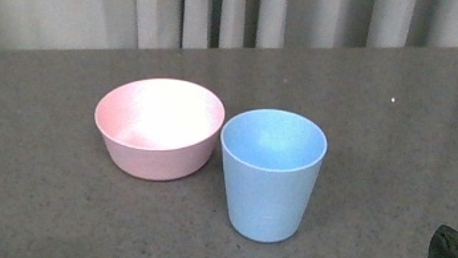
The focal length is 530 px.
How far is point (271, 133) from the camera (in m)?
0.427
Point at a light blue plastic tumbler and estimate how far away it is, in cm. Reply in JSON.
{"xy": [275, 148], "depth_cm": 42.9}
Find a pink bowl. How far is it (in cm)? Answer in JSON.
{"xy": [157, 124], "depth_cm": 54.1}
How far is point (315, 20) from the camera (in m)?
0.701
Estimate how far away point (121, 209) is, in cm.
44.9
